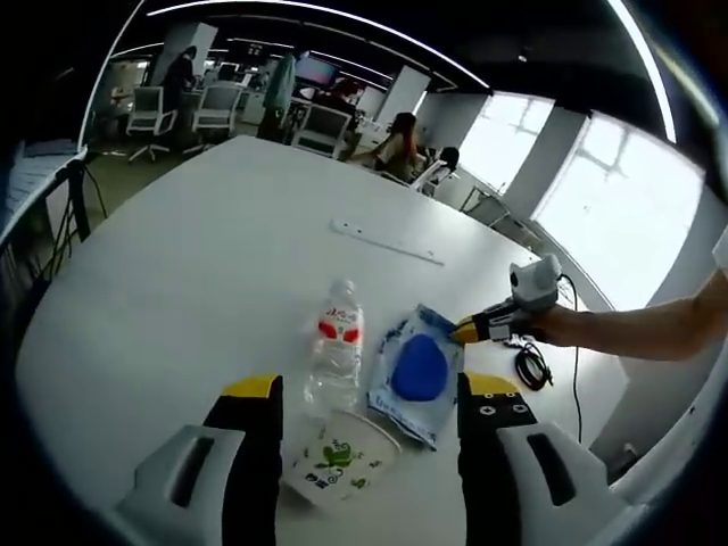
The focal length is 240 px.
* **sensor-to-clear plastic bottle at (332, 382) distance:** 0.208 m
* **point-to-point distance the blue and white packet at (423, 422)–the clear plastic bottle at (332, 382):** 0.127 m
